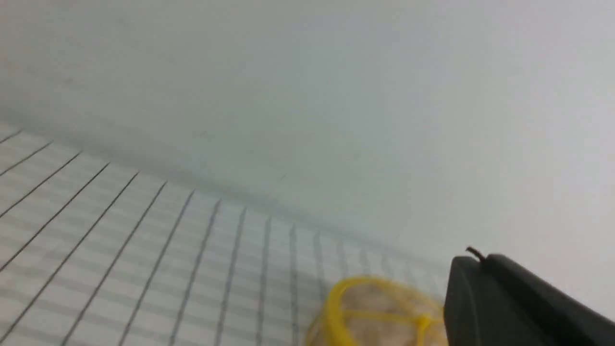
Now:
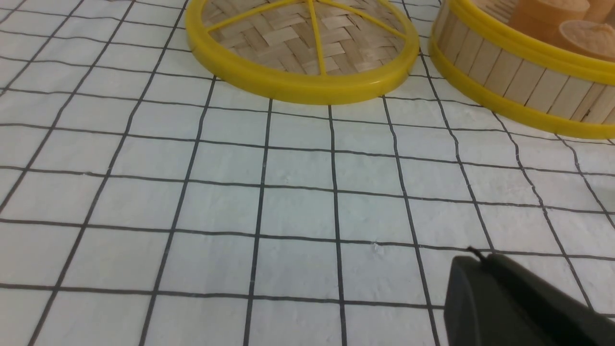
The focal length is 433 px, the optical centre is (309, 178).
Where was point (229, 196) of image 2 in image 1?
out of view
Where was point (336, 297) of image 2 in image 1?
out of view
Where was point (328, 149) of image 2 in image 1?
out of view
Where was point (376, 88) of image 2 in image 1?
out of view
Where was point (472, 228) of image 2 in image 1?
out of view
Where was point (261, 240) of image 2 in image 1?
out of view
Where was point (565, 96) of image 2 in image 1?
out of view
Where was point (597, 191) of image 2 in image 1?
out of view
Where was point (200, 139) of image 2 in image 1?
out of view
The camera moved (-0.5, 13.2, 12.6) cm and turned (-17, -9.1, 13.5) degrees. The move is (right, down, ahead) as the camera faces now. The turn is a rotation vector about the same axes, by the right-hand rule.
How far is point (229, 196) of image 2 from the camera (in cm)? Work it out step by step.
Same point in image 1: out of view, so can't triangulate
Depth by eye ≈ 27.3 cm
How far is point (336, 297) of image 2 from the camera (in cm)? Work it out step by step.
Same point in image 1: out of view, so can't triangulate
Depth by eye ≈ 23.3 cm
